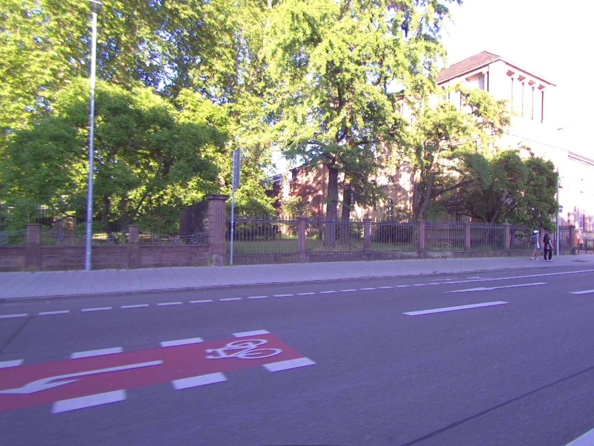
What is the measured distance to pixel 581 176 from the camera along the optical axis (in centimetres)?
4253

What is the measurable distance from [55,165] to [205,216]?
6004 mm

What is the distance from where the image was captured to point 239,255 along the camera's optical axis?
15.3m

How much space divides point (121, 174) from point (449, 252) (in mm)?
17120

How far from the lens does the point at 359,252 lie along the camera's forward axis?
18.0 meters

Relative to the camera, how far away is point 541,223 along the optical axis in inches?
968

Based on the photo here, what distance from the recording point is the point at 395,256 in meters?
19.0

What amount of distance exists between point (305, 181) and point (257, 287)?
129ft

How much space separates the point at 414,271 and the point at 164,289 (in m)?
9.14

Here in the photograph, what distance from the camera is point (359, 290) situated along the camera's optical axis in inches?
375

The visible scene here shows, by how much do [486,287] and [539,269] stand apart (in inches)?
291

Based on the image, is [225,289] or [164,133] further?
[164,133]

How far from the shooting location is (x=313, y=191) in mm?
46919

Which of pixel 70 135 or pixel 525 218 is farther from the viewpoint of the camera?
pixel 525 218

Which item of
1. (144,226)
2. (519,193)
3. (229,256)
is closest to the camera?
(229,256)

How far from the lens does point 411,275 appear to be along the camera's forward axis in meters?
13.7

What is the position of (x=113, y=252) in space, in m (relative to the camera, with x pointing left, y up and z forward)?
(6.55, -1.02, 13.23)

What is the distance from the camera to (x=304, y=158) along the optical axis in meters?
17.2

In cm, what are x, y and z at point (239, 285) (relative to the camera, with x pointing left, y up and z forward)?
(165, -172, 1050)

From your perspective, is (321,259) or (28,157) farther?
(321,259)

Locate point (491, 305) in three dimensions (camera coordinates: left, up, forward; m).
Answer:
(-4.05, -1.65, 7.52)

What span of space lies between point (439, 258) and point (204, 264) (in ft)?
37.8

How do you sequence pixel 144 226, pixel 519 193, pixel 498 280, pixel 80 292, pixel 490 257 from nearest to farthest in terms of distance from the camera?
pixel 80 292 → pixel 498 280 → pixel 144 226 → pixel 490 257 → pixel 519 193
